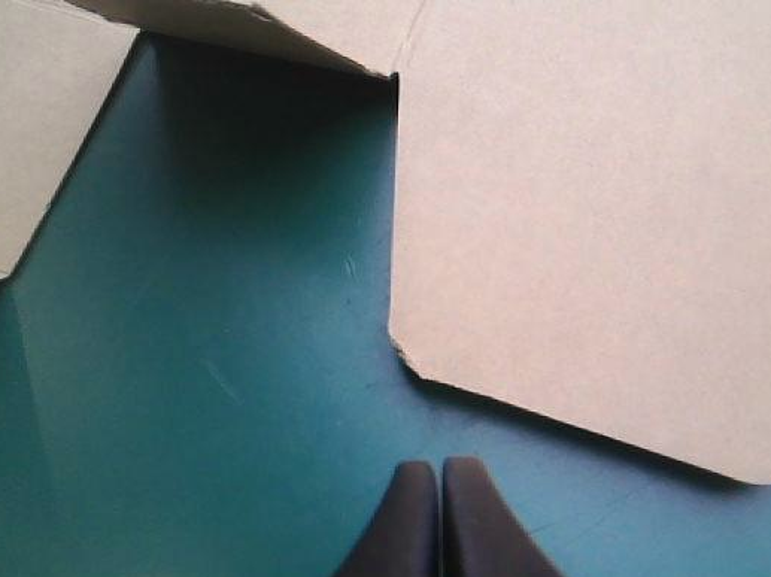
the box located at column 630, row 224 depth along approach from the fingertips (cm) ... 13
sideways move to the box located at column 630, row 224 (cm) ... 6 to the right
